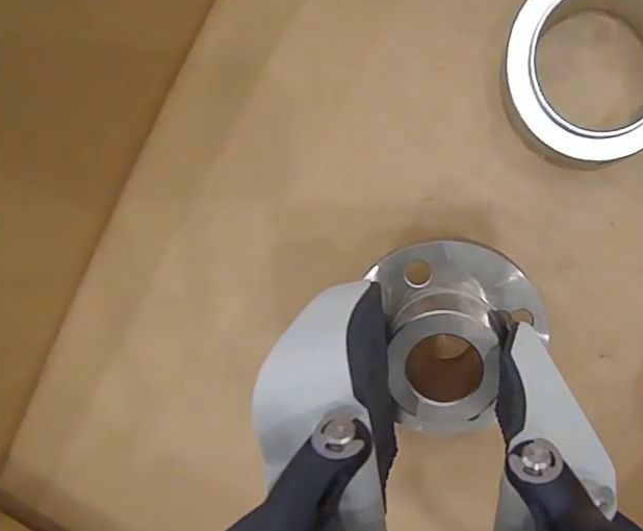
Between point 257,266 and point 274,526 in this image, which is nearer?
point 274,526

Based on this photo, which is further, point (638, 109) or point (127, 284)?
point (127, 284)

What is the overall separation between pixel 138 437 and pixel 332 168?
0.110 meters

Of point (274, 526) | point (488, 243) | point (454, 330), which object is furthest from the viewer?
point (488, 243)

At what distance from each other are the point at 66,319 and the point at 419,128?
129 mm

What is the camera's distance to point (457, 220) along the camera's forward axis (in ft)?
0.474

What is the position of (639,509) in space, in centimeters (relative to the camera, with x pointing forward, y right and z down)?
(13.3, 10.1, 7.8)

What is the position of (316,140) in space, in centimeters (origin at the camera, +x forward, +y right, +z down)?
(15.5, -0.1, -3.6)

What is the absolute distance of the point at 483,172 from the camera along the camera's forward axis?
142 mm

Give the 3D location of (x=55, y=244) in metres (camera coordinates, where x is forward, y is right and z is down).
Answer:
(0.165, -0.077, -0.005)

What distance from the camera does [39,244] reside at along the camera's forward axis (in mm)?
161

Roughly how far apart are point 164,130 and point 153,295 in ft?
0.164

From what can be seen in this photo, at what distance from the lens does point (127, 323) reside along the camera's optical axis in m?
0.174

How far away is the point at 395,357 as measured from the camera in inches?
4.71

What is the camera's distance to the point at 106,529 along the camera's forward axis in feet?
0.594

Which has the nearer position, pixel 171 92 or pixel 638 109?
pixel 638 109

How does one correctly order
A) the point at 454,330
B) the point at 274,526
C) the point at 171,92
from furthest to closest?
the point at 171,92 > the point at 454,330 > the point at 274,526

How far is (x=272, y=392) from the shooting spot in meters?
0.093

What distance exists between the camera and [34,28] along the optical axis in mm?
133

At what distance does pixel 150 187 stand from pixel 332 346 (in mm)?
101

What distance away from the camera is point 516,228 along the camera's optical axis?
140 millimetres

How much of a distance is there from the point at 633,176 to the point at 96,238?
0.164 meters

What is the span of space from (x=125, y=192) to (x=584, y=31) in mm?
143
